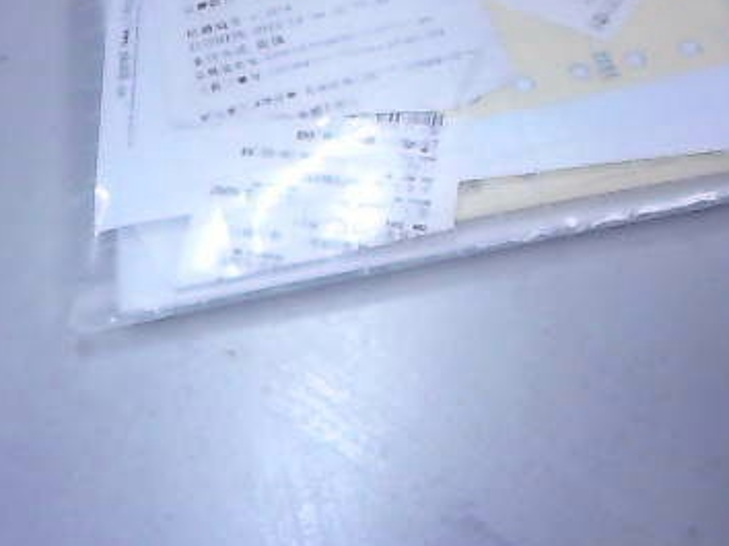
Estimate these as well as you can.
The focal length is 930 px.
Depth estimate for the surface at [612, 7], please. 22.6 centimetres
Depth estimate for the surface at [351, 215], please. 20.1 centimetres
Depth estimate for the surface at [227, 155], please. 21.0 centimetres
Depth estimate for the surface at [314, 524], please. 17.2 centimetres
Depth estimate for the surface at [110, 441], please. 18.1 centimetres
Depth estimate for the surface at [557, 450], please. 17.8 centimetres
